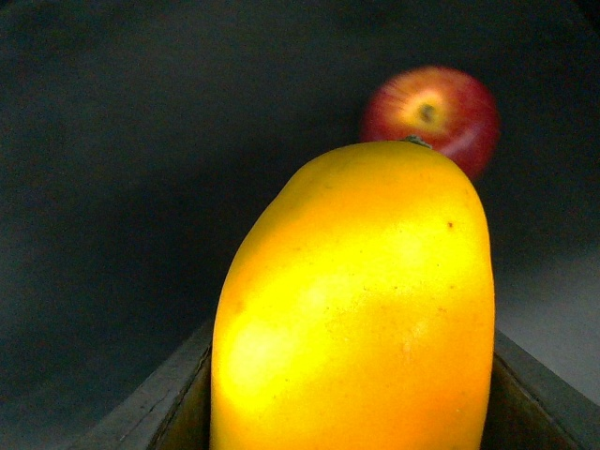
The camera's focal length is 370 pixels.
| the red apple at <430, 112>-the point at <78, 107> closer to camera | The red apple at <430, 112> |
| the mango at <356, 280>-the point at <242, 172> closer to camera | The mango at <356, 280> |
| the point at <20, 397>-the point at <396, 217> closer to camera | The point at <396, 217> |
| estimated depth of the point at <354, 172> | 7.4 centimetres |
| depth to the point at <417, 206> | 6.9 centimetres |
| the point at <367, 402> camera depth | 6.3 centimetres |
